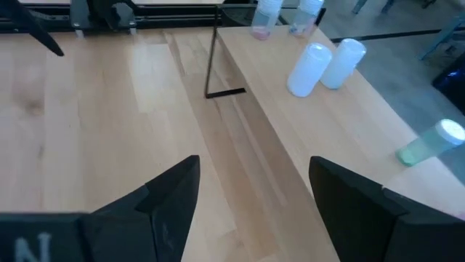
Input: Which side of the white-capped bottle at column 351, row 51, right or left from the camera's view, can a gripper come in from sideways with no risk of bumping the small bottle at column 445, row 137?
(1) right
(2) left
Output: 2
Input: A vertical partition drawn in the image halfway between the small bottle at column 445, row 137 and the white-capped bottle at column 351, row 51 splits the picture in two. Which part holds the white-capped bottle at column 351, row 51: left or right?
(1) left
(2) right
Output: 1
